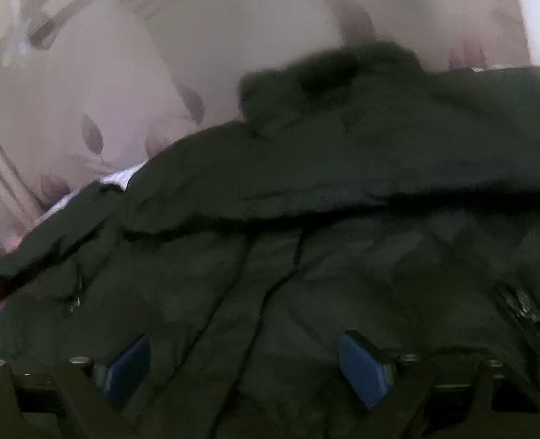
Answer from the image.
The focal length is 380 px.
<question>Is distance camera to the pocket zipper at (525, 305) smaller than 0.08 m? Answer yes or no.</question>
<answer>No</answer>
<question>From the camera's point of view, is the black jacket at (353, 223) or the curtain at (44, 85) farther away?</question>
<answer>curtain</answer>
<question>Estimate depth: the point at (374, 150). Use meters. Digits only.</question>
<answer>0.226</answer>
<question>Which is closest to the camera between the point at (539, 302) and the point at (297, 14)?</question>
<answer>point at (539, 302)</answer>
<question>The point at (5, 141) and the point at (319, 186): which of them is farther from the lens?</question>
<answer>point at (5, 141)</answer>
